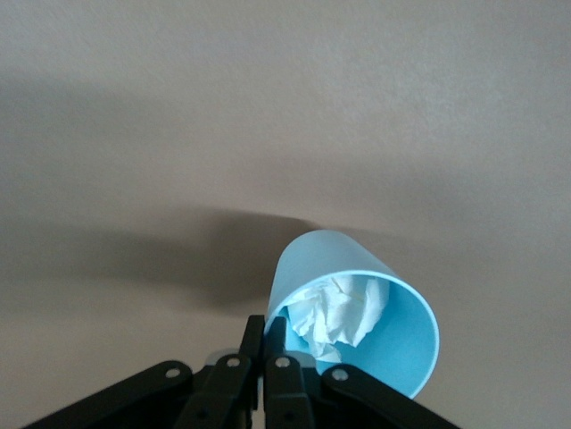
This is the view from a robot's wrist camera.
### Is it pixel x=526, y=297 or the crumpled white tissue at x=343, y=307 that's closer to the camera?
crumpled white tissue at x=343, y=307

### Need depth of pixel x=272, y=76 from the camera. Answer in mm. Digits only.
193

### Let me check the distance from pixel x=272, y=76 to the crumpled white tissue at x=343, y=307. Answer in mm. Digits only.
135

